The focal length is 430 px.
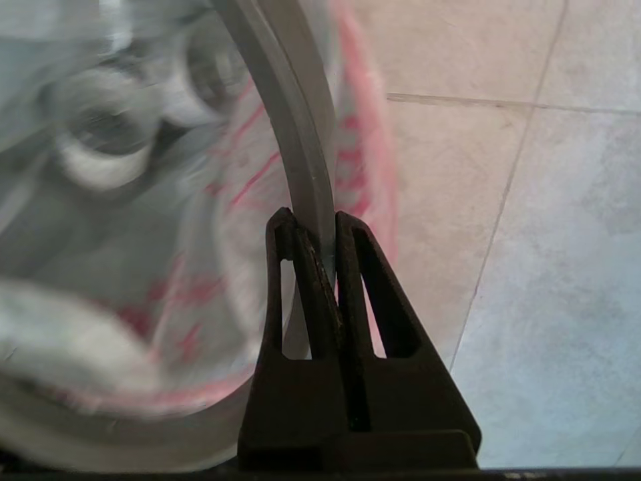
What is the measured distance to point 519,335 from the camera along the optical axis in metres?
0.580

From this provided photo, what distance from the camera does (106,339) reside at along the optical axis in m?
0.222

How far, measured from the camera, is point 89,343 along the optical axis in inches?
8.64

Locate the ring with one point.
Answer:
(291, 126)

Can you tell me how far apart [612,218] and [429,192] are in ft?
0.690

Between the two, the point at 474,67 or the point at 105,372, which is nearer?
the point at 105,372

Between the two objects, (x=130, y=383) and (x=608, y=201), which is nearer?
(x=130, y=383)

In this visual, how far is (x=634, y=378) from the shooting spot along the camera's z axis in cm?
62.0

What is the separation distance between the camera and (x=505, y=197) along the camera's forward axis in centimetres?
47.9

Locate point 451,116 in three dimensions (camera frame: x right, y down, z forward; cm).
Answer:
(12.8, -12.2, 43.4)

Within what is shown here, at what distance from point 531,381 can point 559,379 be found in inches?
1.47

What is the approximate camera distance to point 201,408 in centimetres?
21.4

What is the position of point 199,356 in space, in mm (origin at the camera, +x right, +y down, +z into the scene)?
(-64, 61, 222)

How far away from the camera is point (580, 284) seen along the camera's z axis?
1.769 feet

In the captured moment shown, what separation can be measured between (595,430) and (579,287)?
0.927 ft

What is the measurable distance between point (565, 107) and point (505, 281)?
0.678 feet

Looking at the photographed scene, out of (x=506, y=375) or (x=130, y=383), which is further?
(x=506, y=375)

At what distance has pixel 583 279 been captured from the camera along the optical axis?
53.6 centimetres
